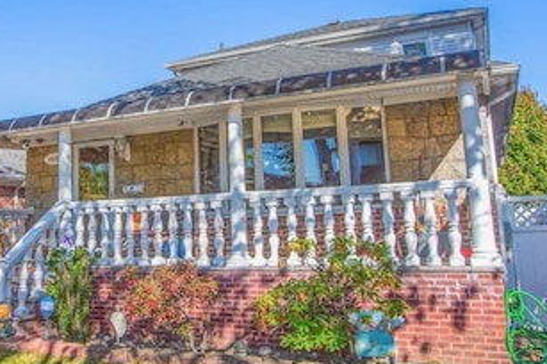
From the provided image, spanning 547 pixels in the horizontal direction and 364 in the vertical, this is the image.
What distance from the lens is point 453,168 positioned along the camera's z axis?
10060mm

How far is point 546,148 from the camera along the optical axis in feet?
78.3

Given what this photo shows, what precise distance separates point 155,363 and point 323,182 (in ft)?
15.6

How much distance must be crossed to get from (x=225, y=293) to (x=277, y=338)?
0.83m

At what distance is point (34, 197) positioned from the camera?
12.3 metres

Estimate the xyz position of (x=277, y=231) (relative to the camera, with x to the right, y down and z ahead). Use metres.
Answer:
(0.01, 0.62, 7.68)

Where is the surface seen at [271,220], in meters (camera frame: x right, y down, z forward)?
(-0.05, 0.48, 7.66)

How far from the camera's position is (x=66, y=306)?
25.6ft

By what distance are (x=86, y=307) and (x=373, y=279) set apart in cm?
388

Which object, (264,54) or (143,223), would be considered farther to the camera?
(264,54)

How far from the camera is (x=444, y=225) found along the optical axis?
8699 mm

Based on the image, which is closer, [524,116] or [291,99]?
[291,99]

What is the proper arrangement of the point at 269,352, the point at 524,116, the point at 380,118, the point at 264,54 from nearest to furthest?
the point at 269,352 < the point at 380,118 < the point at 264,54 < the point at 524,116

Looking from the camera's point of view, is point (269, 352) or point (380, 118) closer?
point (269, 352)

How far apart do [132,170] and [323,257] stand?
5.84 metres

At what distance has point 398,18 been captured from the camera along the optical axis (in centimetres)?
1604

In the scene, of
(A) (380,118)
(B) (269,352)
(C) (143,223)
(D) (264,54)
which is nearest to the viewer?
(B) (269,352)

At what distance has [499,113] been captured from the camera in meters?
12.2

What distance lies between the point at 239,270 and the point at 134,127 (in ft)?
13.8

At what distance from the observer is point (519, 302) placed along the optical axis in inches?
290

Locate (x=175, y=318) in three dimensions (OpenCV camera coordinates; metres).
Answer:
(-1.21, 1.66, 7.18)

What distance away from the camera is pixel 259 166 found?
1058 cm

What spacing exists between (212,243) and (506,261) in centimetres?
450
